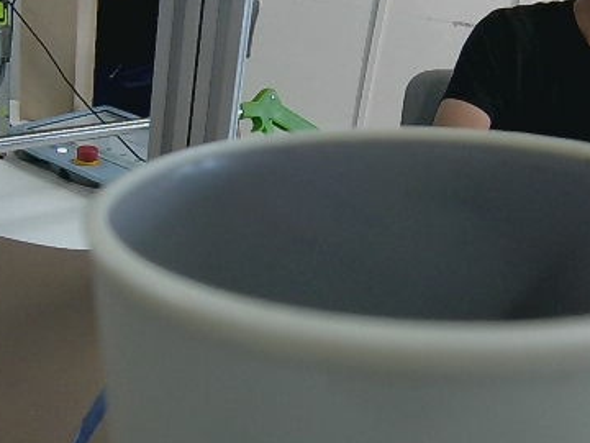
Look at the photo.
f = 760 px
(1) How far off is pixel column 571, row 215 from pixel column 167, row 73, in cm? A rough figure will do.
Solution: approx 43 centimeters
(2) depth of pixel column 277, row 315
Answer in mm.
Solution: I'd say 83 millimeters.
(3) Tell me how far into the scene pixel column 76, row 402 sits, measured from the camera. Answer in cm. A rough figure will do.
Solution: About 47 centimeters from the camera.
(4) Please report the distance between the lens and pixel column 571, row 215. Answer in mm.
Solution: About 143 millimeters.
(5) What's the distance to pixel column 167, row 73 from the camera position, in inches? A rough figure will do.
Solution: Close to 21 inches.
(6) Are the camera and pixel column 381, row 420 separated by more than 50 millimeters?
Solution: Yes.
